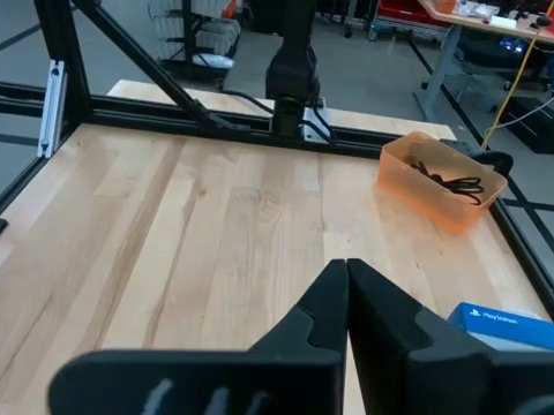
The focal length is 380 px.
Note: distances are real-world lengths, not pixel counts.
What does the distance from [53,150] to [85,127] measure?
0.269ft

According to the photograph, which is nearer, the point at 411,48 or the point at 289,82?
the point at 289,82

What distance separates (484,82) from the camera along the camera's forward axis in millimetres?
3280

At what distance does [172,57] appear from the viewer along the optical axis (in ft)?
8.382

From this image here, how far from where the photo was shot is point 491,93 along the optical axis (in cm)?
322.2

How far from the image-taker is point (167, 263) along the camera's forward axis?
1.531 ft

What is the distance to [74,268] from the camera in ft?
1.468

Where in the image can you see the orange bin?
[443, 178]

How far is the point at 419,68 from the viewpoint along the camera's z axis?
354.9 centimetres

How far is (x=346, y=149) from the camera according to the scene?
27.05 inches

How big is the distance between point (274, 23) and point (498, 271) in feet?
11.207

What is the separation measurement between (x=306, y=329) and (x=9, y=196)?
587 millimetres

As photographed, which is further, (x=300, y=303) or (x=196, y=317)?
(x=196, y=317)

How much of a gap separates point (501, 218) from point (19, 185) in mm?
729

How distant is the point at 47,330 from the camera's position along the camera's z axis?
0.390m

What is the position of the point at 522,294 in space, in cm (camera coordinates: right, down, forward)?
(33.9, 12.0, 48.6)

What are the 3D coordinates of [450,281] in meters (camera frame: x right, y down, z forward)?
(0.238, 0.102, 0.491)

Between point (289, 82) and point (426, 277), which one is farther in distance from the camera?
point (289, 82)
